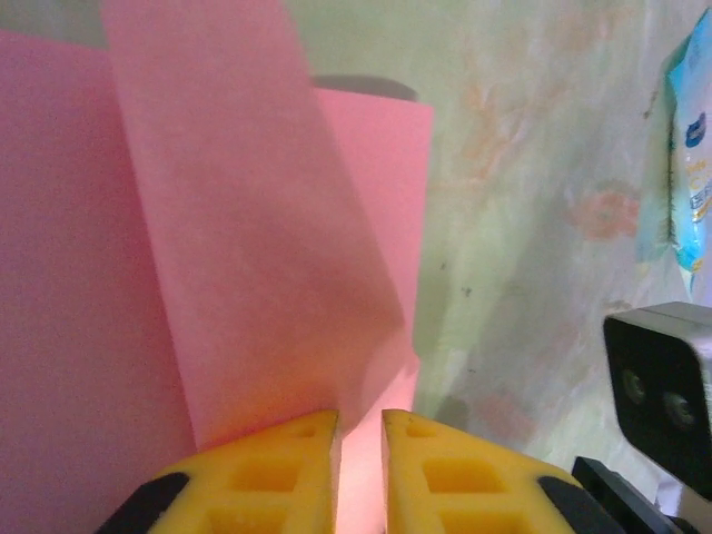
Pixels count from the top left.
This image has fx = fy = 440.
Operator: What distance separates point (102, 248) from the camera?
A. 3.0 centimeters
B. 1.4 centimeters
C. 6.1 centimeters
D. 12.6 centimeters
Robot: C
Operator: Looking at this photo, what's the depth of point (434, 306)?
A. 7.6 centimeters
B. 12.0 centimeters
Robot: B
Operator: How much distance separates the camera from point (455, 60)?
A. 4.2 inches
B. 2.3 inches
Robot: A
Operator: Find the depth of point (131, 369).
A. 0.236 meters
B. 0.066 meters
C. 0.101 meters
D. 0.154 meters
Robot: B
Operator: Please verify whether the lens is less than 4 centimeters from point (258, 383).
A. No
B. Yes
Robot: A
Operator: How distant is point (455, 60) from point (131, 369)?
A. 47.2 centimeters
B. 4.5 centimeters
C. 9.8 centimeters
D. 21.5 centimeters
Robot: C
